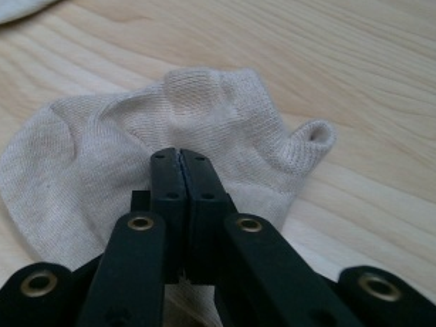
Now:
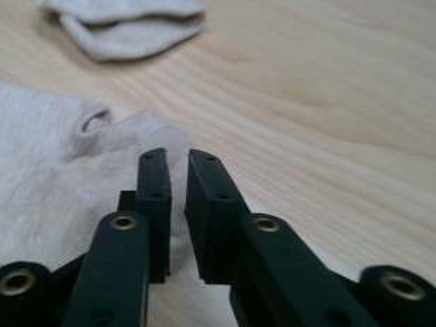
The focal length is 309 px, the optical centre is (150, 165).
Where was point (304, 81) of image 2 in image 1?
[206, 40]
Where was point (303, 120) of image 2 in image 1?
hidden
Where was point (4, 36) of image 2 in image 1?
out of view
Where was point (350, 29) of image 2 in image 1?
out of view
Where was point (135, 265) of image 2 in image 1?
on the gripper
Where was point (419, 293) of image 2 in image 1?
on the gripper
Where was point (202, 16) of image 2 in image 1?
out of view
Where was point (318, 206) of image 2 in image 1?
hidden
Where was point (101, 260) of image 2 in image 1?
on the gripper
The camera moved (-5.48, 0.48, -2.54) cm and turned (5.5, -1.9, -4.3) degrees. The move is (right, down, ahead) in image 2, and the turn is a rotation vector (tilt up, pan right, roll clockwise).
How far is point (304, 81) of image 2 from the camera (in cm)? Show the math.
Match in image 1: (206, 40)
Lens distortion: small
Corrected for the turn = (206, 40) rotated by (-5.5, 1.9, 4.3) degrees = (223, 77)
Disparity in x = 223 − 304 = -81 px
Pixels from centre = 223 − 150 = 73 px
Depth = (focal length × move right − pixels from centre × move ahead) ÷ disparity = (309 × (-5.48) − 73 × (-2.54)) ÷ (-81) = (-1693.32 − (-185.42)) ÷ (-81) = -1507.9 ÷ (-81) = 18.6 cm
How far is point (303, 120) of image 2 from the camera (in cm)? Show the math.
Match in image 1: hidden, so can't triangulate
Estimated depth ≈ 16.8 cm
